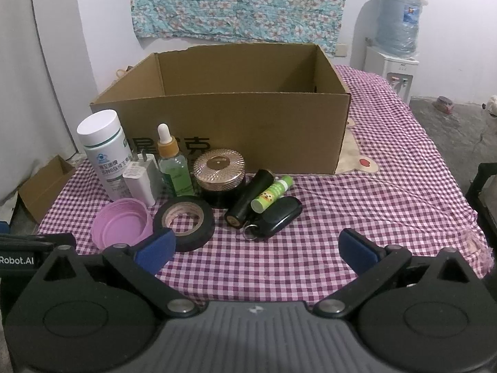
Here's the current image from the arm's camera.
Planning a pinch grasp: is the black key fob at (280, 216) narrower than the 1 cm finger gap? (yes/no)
No

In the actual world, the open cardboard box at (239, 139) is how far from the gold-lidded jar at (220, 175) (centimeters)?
~5.6 cm

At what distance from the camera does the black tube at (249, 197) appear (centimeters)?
Maybe 29.1 cm.

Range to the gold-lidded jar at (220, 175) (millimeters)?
I'd estimate 284 mm.

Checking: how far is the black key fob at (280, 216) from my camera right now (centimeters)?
27.8 cm from the camera.

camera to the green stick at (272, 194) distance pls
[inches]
The depth is 11.5 in.

